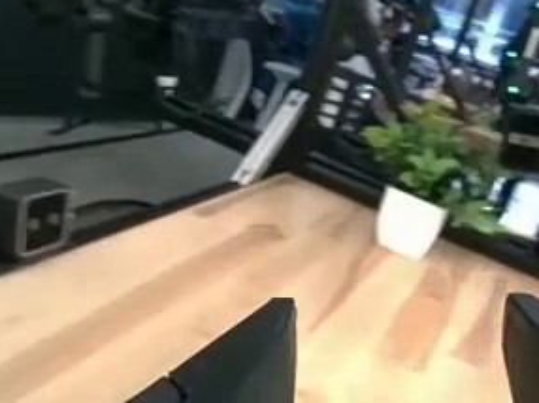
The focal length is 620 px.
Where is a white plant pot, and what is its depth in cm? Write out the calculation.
Location: (409, 223)
Edges: (379, 213), (436, 237)
Apparent size = sqrt((436 - 379)**2 + (237 - 213)**2) = 62 px
Physical size ~ 6.7 cm
Depth = focal length * physical size / apparent size = 620 * 6.7 / 62 = 67.0 cm
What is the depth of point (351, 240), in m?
0.671
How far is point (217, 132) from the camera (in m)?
0.872
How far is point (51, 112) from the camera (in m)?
3.347
